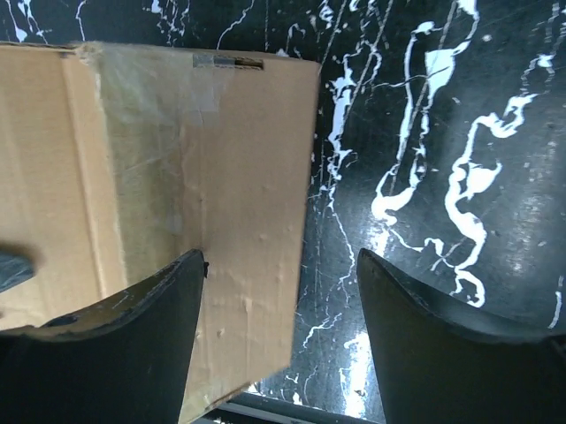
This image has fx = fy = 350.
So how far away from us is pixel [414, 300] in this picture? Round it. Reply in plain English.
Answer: Pixel [414, 300] sits about 9 cm away.
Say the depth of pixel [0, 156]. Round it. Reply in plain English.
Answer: 13 cm.
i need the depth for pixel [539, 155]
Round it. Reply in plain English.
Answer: Maybe 17 cm.
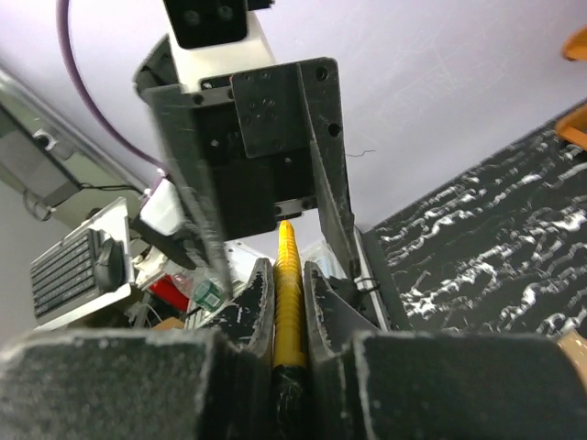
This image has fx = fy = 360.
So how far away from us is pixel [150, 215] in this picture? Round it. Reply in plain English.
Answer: Pixel [150, 215] sits about 48 cm away.
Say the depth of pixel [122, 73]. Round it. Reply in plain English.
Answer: 64 cm.
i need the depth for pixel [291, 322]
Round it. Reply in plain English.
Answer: Maybe 11 cm.
